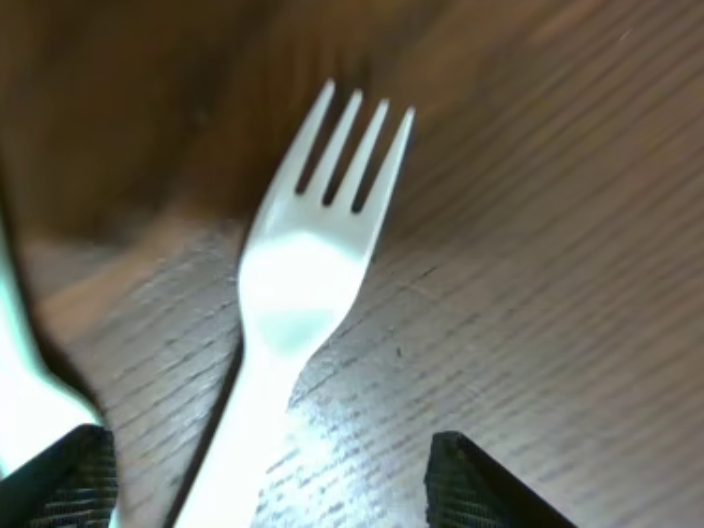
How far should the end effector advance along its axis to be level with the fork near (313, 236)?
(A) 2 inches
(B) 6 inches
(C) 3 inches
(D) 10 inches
(A)
